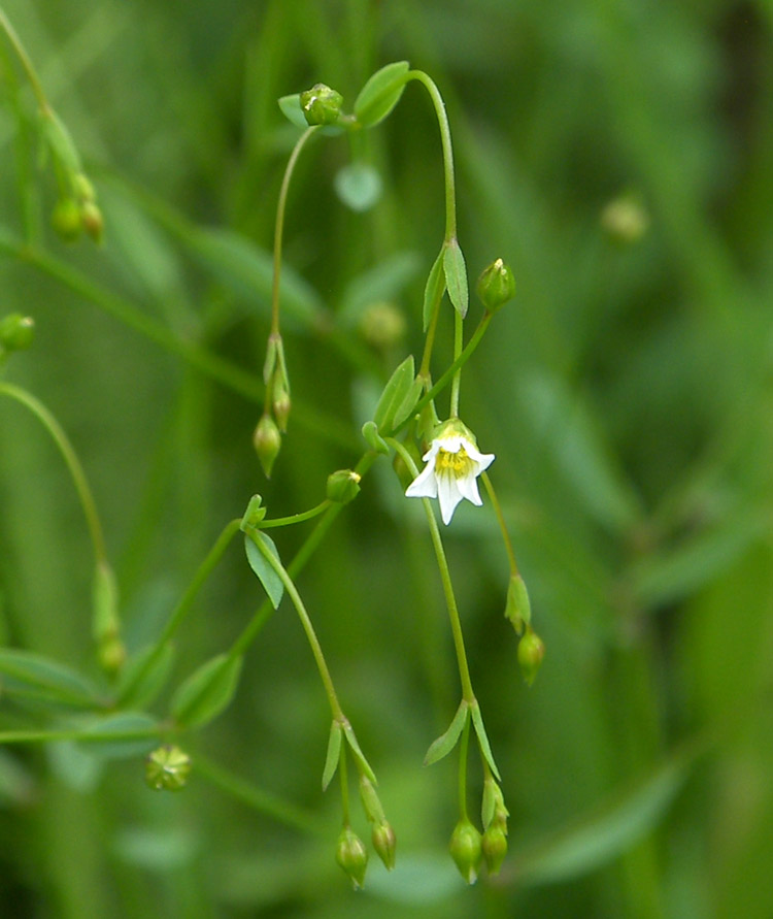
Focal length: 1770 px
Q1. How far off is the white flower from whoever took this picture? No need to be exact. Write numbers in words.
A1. Ten centimetres

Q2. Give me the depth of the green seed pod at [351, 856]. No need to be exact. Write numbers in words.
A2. Ten centimetres

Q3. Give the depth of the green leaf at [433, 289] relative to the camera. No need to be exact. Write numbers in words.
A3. Ten centimetres

